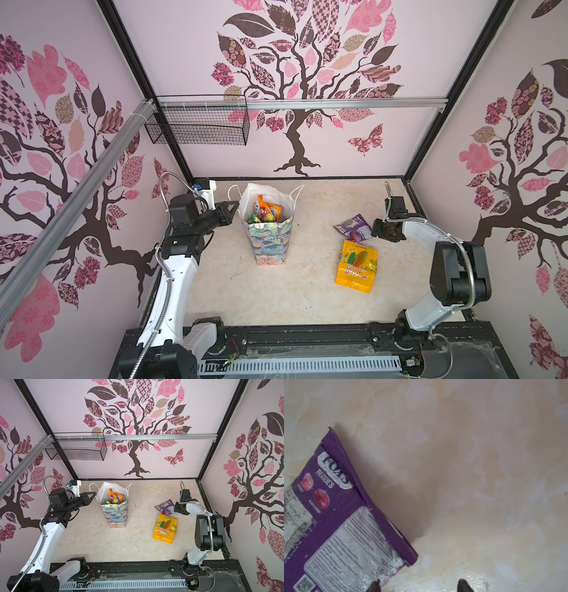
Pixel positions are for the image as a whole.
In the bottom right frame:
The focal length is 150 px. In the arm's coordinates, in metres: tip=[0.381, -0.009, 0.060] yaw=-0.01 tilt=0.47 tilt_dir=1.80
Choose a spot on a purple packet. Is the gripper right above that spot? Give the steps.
Purple packet: pixel (322, 534)
Where the gripper would land: (422, 560)
Gap right in the image ≈ -0.074 m
Gap up in the image ≈ 0.028 m
Image right, in the arm's axes = (cos(yaw), sin(yaw)) = (cos(-0.01), sin(-0.01)) = (1.000, -0.010)
Image up, in the arm's axes = (-sin(yaw), cos(yaw)) = (0.010, 1.000)
Move = gap right × image right + gap up × image up = -0.074 × (1.000, -0.010) + 0.028 × (0.010, 1.000) = (-0.074, 0.029) m
Goal = tip + move = (0.381, -0.009) + (-0.074, 0.029) = (0.307, 0.020) m
Distance to move = √((-0.074)² + 0.029²) = 0.079 m
Lined up (within 0.02 m)? 0.079 ≥ 0.02, so no
